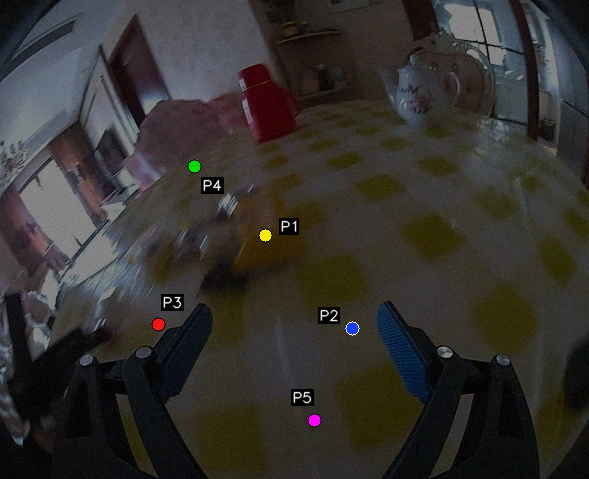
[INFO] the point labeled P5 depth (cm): 11.5
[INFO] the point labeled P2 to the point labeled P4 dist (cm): 75.3
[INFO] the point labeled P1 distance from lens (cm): 20.8
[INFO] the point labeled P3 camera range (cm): 21.5
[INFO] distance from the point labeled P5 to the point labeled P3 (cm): 19.8
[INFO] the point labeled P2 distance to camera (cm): 15.7
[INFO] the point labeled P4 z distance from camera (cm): 70.3
